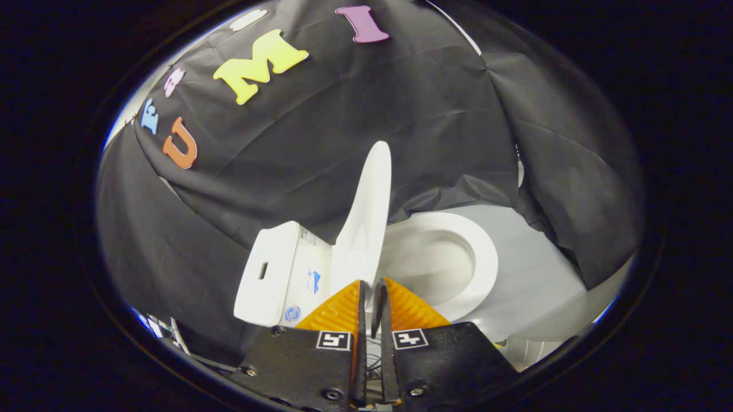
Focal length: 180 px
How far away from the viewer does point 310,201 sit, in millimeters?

1062 millimeters

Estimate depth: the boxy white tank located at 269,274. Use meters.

0.391 meters

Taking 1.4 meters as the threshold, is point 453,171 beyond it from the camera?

no

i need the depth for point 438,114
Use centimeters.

71.5 centimeters

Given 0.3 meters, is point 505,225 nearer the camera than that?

no

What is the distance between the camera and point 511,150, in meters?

0.698 meters

